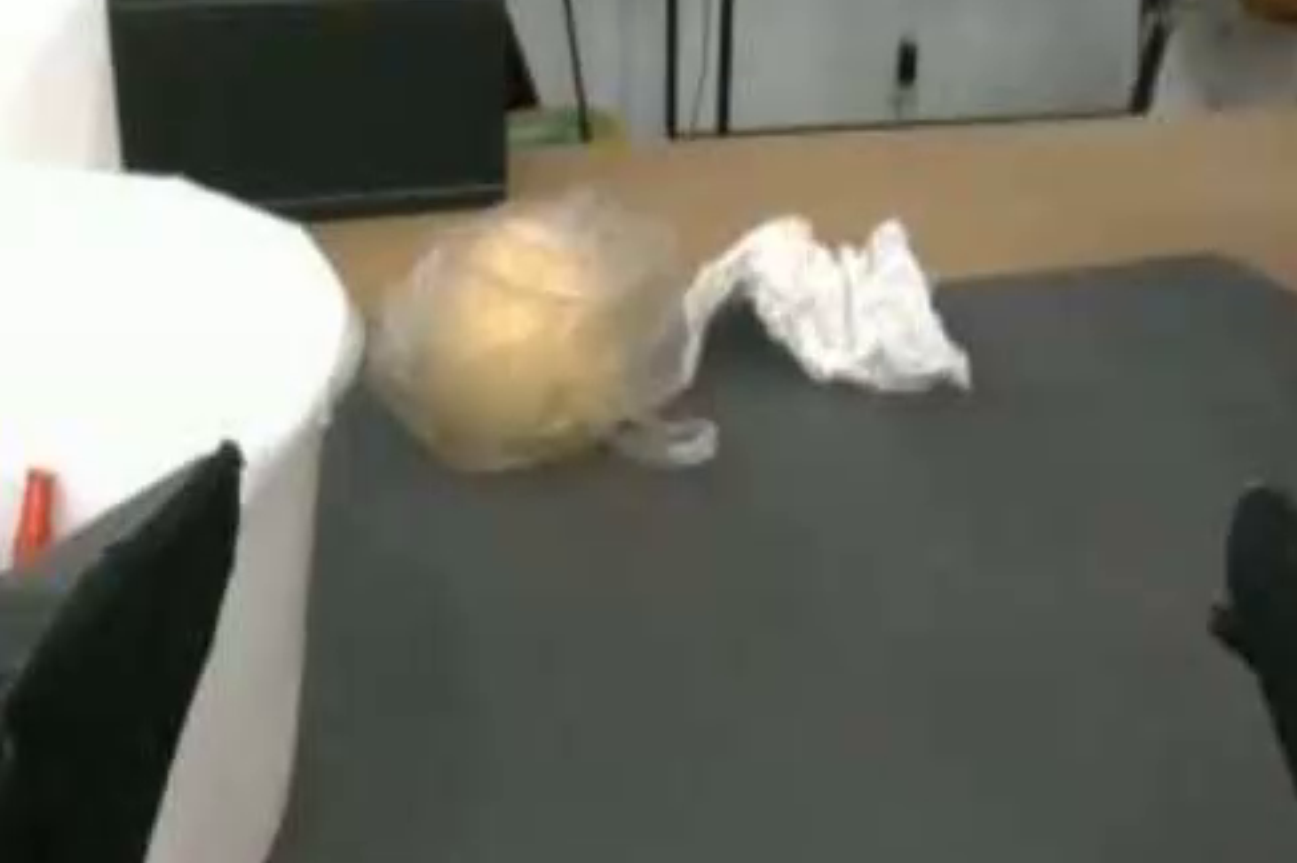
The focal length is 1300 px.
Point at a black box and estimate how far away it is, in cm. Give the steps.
Position in the image: (299, 81)
Edges: (115, 83), (504, 83)
Apparent size = 504 − 115 = 389 px
Real size ≈ 19.7 cm
Depth = focal length × real size / apparent size = 1300 × 19.7 / 389 = 65.8 cm
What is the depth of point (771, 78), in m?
3.326
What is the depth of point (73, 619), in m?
0.098
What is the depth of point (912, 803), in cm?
32.5
